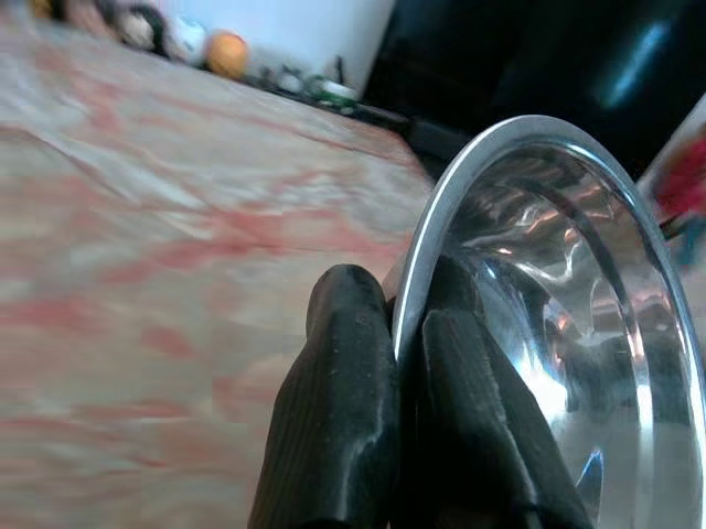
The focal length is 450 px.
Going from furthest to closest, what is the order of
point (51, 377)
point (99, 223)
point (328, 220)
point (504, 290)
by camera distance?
point (328, 220) → point (99, 223) → point (51, 377) → point (504, 290)

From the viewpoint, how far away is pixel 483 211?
13.4 cm

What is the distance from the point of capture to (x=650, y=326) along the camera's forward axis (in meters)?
0.156

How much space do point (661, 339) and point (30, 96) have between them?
0.497 meters

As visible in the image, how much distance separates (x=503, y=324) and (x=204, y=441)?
0.135 meters

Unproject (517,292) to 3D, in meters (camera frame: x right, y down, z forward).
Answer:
(0.056, 0.009, 0.154)

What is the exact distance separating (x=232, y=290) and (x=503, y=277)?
0.595 feet

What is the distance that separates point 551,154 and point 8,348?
23.0 cm

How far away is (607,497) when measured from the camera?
0.151 m

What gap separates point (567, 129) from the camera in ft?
0.404

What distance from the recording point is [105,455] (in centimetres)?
17.4

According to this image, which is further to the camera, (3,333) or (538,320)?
(3,333)

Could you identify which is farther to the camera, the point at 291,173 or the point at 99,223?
the point at 291,173

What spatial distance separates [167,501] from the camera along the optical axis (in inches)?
6.63

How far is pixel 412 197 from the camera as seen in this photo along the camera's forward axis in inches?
20.69

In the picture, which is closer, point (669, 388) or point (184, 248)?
point (669, 388)

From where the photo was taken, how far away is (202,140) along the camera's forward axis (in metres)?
0.449

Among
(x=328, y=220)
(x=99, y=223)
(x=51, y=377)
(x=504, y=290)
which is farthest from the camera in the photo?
(x=328, y=220)

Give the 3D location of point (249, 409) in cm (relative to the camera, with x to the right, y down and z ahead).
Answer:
(-5.1, 6.9, 21.4)

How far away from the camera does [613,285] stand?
15.8cm

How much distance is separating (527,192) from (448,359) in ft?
0.303

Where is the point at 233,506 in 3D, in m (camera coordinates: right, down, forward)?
(-0.048, 0.095, 0.175)

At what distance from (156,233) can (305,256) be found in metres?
0.105
